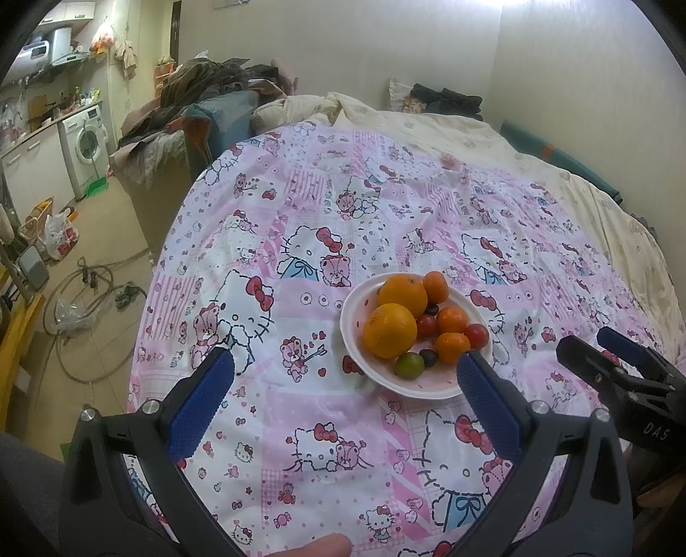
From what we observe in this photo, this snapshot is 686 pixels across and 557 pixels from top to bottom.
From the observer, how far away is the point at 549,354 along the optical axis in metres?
0.309

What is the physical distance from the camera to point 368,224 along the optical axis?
1.499ft

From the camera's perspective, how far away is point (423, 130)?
110.7cm

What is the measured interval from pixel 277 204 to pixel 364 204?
171mm

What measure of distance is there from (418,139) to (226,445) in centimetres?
116.9

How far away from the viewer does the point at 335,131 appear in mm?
732

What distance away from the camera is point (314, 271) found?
366 millimetres

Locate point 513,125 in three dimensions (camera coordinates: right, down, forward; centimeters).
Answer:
(101.4, -90.1, 115.8)

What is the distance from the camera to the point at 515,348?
0.317 meters

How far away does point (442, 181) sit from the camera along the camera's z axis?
0.606 meters

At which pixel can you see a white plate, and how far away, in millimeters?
[356,300], 342 millimeters

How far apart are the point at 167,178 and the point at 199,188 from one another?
370 millimetres

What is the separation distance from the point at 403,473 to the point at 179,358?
0.266 m

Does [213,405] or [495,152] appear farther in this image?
[495,152]

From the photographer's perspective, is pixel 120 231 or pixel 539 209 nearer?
pixel 539 209

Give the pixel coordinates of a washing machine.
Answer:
[88,146]

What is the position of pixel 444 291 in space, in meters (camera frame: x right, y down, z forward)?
(0.137, 0.023, 0.343)

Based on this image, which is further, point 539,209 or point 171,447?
point 539,209

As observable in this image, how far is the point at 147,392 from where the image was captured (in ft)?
0.719

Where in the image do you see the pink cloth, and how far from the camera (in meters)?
[343,214], 0.499 meters
